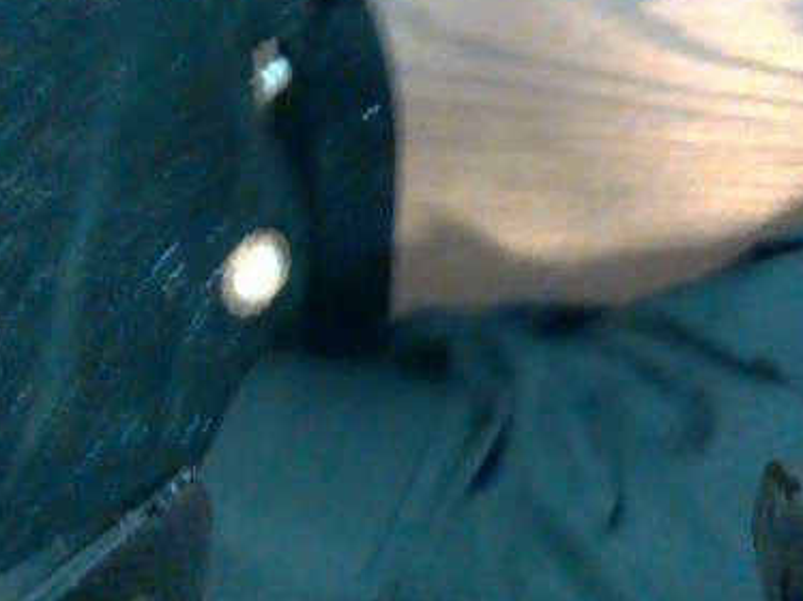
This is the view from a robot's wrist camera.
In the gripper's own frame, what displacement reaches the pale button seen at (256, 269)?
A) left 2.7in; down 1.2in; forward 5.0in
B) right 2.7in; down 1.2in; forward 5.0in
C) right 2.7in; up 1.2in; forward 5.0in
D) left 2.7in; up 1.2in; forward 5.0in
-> A) left 2.7in; down 1.2in; forward 5.0in
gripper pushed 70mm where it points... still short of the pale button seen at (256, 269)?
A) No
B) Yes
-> B) Yes
